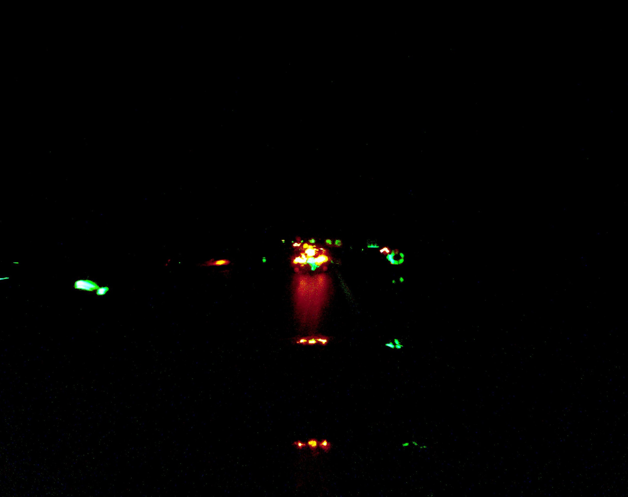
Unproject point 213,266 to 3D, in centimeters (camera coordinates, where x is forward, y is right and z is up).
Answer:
(923, -411, -75)

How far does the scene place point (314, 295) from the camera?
7515mm

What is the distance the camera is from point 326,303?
6.83 m

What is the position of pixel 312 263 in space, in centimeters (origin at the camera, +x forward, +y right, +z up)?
(1450, -35, -100)

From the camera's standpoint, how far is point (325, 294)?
302 inches

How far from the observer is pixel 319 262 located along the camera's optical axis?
47.5 feet

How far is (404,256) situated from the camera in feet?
59.8

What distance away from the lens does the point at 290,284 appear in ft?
34.1

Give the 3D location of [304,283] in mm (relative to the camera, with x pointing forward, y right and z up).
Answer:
(10432, -600, -1603)

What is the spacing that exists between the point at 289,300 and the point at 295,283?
3.66 metres

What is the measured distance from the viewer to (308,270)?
567 inches

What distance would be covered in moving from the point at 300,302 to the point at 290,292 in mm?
1675

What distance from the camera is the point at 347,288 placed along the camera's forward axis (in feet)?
29.0

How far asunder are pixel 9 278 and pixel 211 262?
5665mm

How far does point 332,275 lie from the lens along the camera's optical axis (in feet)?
43.0
